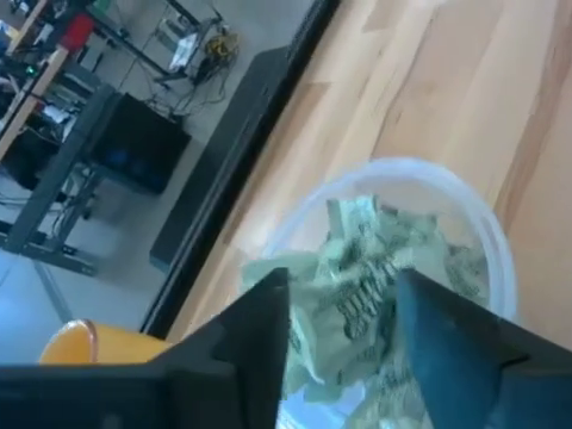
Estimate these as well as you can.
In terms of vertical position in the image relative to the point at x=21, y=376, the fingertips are further up.
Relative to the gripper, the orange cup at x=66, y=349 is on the left.
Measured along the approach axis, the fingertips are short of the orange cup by 96mm.
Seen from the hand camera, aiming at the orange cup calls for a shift down.
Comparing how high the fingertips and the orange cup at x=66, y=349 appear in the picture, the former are higher.
